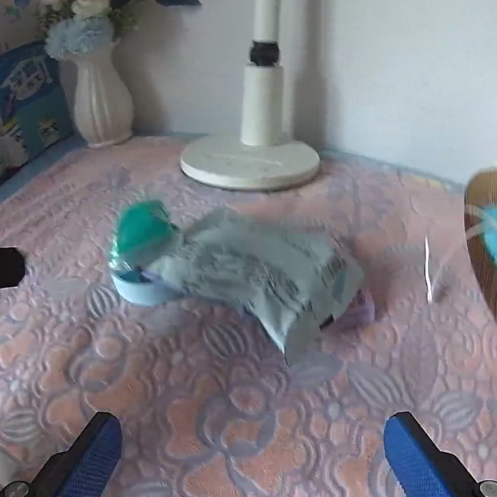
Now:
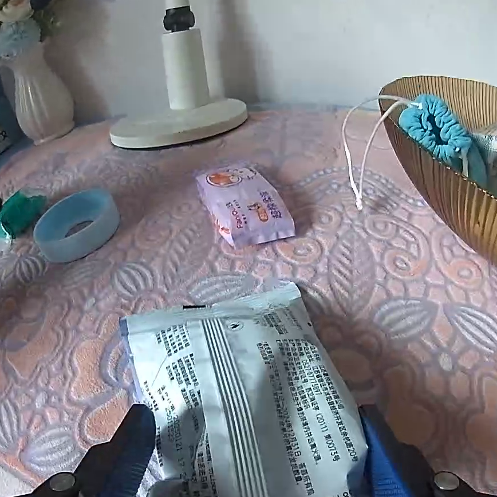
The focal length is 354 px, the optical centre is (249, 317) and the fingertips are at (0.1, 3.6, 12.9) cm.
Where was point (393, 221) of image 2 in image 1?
[453, 313]
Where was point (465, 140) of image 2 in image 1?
out of view
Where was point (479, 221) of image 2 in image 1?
out of view
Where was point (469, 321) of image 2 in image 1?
out of view
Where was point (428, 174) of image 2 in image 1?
out of view
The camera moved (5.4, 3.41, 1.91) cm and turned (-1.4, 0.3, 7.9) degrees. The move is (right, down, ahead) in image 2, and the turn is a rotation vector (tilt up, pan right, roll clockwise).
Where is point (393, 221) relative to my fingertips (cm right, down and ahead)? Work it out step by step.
Same point in image 1: (453, 313)
Lens distortion: too large to triangulate
Depth ~ 21.2 cm
Right of the camera ~ 9.4 cm
Down from the camera ~ -6.3 cm
Offset = (right, down, depth) - fingertips = (9.4, -6.3, 21.2) - (0.1, 3.6, 12.9) = (9.3, -9.9, 8.3) cm
Between the fingers? no
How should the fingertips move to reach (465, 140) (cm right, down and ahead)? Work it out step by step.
Same point in image 1: out of view, so can't triangulate
Depth ~ 12.6 cm
Right of the camera ~ 10.0 cm
Down from the camera ~ -8.2 cm
Offset = (right, down, depth) - fingertips = (10.0, -8.2, 12.6) - (0.1, 3.6, 12.9) = (9.9, -11.8, -0.3) cm
Between the fingers? no
